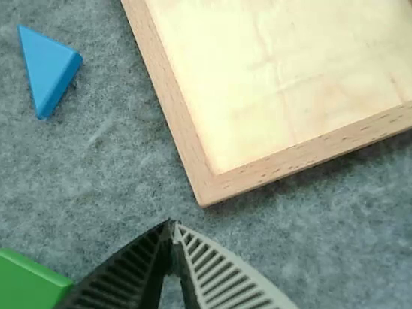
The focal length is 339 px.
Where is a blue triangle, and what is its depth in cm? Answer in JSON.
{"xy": [47, 67], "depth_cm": 15.0}
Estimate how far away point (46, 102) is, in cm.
14.9
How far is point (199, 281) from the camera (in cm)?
9.3
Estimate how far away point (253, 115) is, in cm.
13.9
